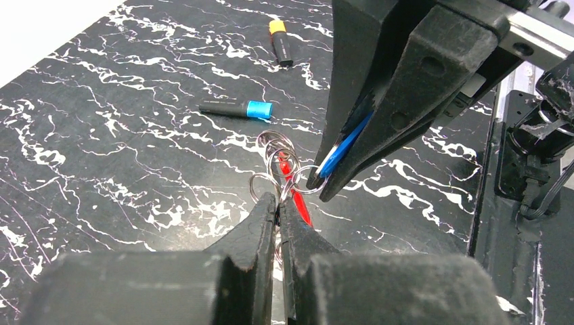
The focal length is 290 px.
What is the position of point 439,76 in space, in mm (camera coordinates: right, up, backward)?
(51, 29, -95)

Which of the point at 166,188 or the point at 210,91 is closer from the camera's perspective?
the point at 166,188

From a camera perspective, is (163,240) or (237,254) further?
(163,240)

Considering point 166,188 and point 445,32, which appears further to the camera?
point 166,188

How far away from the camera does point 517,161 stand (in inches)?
14.97

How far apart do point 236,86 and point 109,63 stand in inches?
8.89

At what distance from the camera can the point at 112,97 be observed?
0.448m

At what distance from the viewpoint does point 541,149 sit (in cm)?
36.7

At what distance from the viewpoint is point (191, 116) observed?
42.7 cm

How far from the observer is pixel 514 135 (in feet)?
1.272

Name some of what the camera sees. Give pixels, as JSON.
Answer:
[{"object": "ring", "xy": [296, 190]}]

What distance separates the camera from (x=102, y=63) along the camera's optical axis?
488 millimetres

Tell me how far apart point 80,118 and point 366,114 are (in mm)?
442

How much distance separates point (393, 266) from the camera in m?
0.032

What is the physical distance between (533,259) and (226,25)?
575 mm

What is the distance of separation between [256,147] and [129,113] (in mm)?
200

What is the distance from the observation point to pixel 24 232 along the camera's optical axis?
1.097 ft

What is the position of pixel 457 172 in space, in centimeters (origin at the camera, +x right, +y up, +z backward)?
(23.0, -1.0, -37.8)
